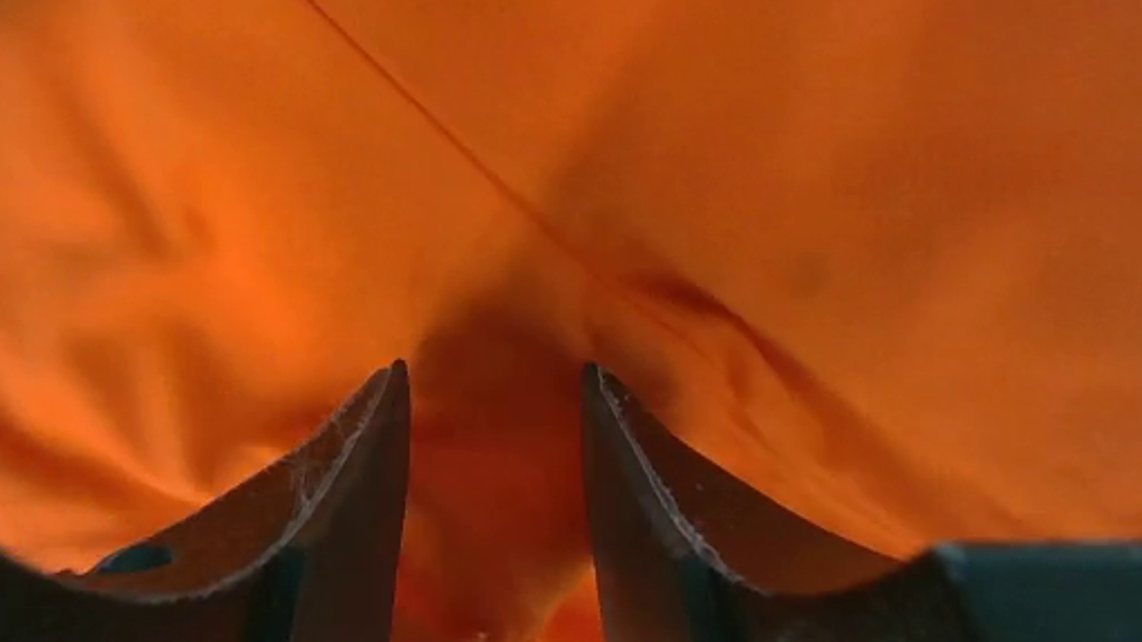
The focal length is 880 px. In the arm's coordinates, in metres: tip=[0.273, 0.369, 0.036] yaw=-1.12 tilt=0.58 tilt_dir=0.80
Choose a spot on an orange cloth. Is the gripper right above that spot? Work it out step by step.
Orange cloth: pixel (769, 77)
Spot straight below the gripper: (506, 365)
Offset right in the image ≈ 0.041 m
Offset up in the image ≈ 0.052 m
Image right, in the arm's axes = (cos(yaw), sin(yaw)) = (cos(-1.12), sin(-1.12)) = (0.436, -0.900)
Image up, in the arm's axes = (-sin(yaw), cos(yaw)) = (0.900, 0.436)
Move = offset right · image right + offset up · image up = 0.041 · (0.436, -0.900) + 0.052 · (0.900, 0.436) = (0.065, -0.014) m
Goal = tip + move = (0.273, 0.369) + (0.065, -0.014) = (0.338, 0.355) m
Length of the move = √(0.065² + (-0.014)²) = 0.066 m
Lined up (within 0.02 m)? 0.066 ≥ 0.02, so no
